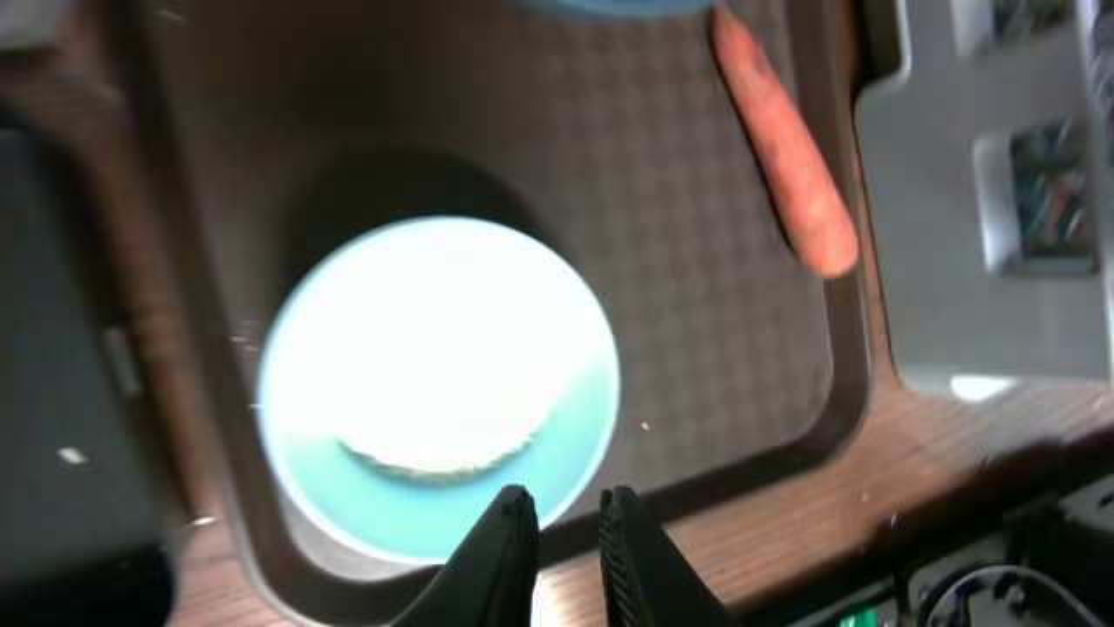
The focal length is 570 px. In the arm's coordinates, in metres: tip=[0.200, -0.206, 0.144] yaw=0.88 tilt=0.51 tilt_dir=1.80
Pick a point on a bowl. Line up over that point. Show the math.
Bowl: at (442, 324)
Spot straight below the gripper: (445, 378)
Gap right in the image ≈ -0.001 m
Gap up in the image ≈ 0.022 m
Image right, in the arm's axes = (cos(yaw), sin(yaw)) = (cos(0.88), sin(0.88)) = (0.637, 0.771)
Image up, in the arm's axes = (-sin(yaw), cos(yaw)) = (-0.771, 0.637)
Move = gap right · image right + gap up · image up = -0.001 · (0.637, 0.771) + 0.022 · (-0.771, 0.637) = (-0.018, 0.013) m
Target = tip + move = (0.200, -0.206) + (-0.018, 0.013) = (0.182, -0.193) m
Length of the move = √((-0.018)² + 0.013²) = 0.022 m
Lined up to begin with (within 0.02 m)? 0.022 ≥ 0.02, so no
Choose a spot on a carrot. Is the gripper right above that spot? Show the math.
Carrot: at (803, 188)
Spot straight below the gripper: (445, 378)
Gap right in the image ≈ 0.161 m
Gap up in the image ≈ 0.083 m
Image right, in the arm's axes = (cos(yaw), sin(yaw)) = (cos(0.88), sin(0.88)) = (0.637, 0.771)
Image up, in the arm's axes = (-sin(yaw), cos(yaw)) = (-0.771, 0.637)
Move = gap right · image right + gap up · image up = 0.161 · (0.637, 0.771) + 0.083 · (-0.771, 0.637) = (0.039, 0.177) m
Target = tip + move = (0.200, -0.206) + (0.039, 0.177) = (0.239, -0.029) m
Length of the move = √(0.039² + 0.177²) = 0.181 m
Lined up (within 0.02 m)? 0.181 ≥ 0.02, so no
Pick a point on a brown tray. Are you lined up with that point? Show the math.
Brown tray: at (342, 115)
Spot straight below the gripper: (445, 378)
Gap right in the image ≈ -0.039 m
Gap up in the image ≈ 0.102 m
Image right, in the arm's axes = (cos(yaw), sin(yaw)) = (cos(0.88), sin(0.88)) = (0.637, 0.771)
Image up, in the arm's axes = (-sin(yaw), cos(yaw)) = (-0.771, 0.637)
Move = gap right · image right + gap up · image up = -0.039 · (0.637, 0.771) + 0.102 · (-0.771, 0.637) = (-0.103, 0.035) m
Target = tip + move = (0.200, -0.206) + (-0.103, 0.035) = (0.097, -0.171) m
Length of the move = √((-0.103)² + 0.035²) = 0.109 m
Lined up (within 0.02 m)? 0.109 ≥ 0.02, so no
